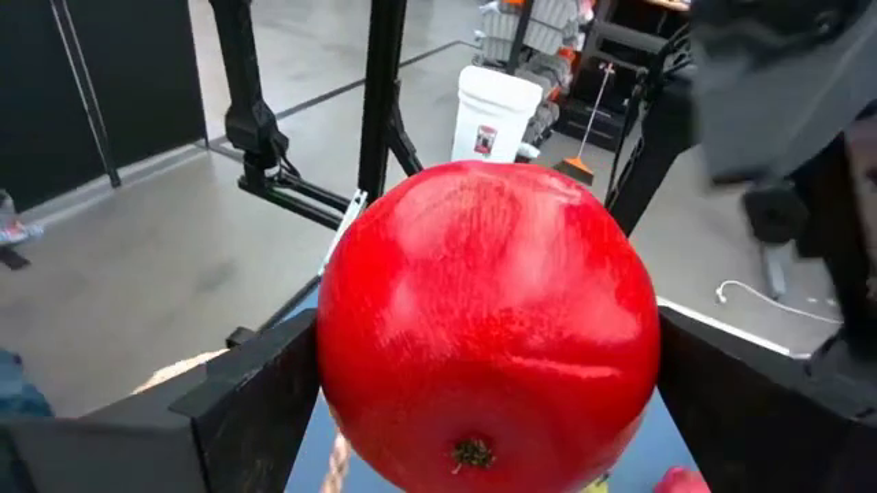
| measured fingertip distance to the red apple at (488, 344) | 35 mm |
